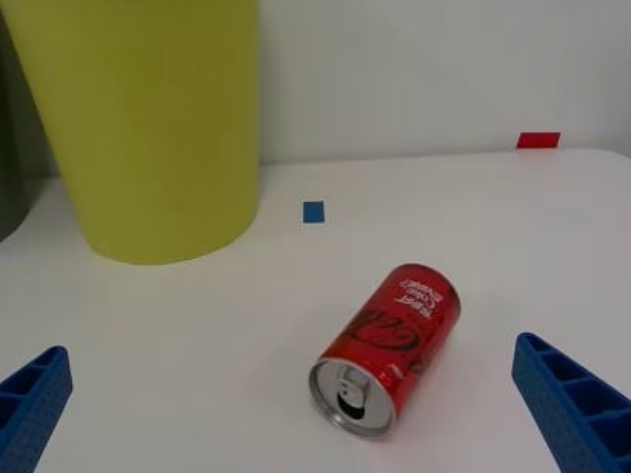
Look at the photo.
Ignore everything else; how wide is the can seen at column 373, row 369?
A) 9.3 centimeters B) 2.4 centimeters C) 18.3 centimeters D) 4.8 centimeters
D
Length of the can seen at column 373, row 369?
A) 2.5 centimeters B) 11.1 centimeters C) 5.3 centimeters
B
